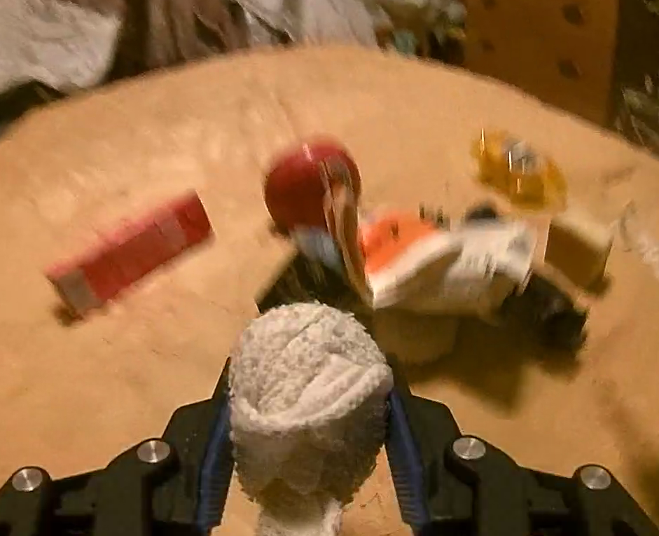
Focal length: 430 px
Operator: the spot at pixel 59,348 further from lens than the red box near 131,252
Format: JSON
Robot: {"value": false}
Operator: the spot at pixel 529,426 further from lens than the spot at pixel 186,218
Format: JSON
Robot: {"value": false}
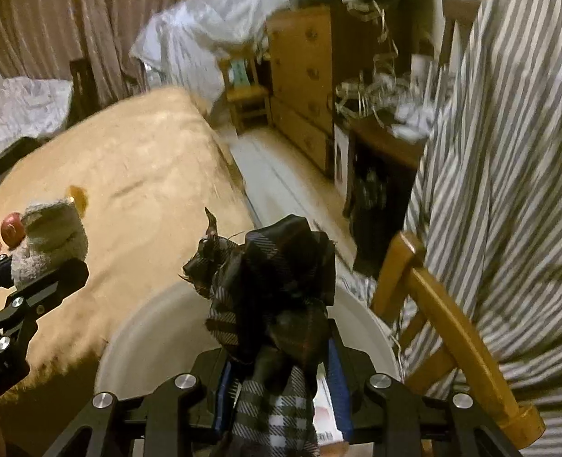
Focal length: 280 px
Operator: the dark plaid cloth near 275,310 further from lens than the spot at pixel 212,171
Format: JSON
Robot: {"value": false}
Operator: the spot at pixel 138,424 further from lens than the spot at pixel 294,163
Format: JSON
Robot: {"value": false}
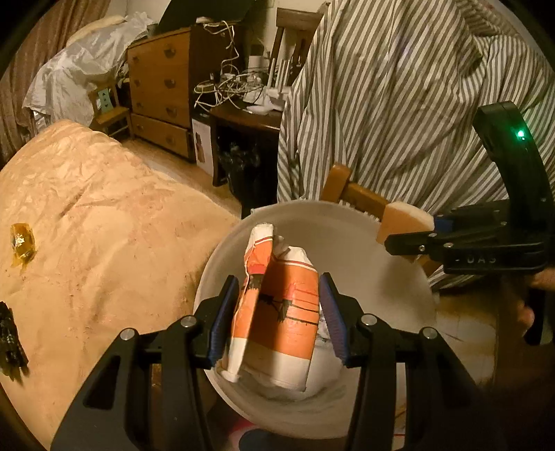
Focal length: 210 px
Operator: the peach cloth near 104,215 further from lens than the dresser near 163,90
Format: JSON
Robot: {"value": false}
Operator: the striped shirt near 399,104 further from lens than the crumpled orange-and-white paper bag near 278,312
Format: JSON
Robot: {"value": true}
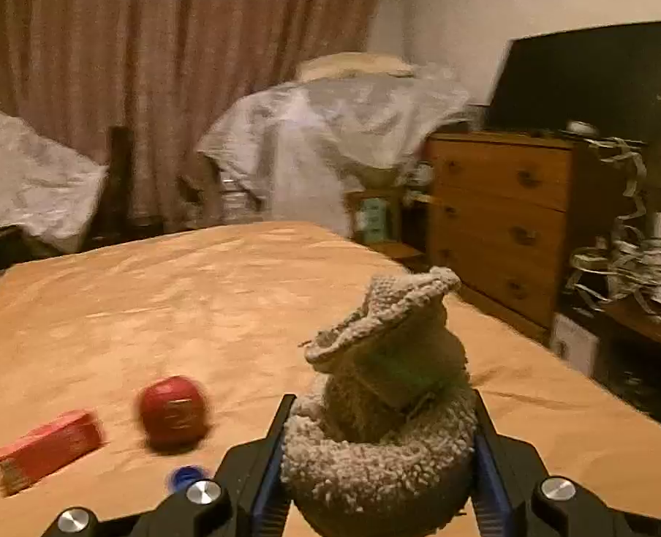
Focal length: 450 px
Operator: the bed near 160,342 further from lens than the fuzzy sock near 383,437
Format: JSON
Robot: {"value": true}
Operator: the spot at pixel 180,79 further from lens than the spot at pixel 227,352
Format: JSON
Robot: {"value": true}
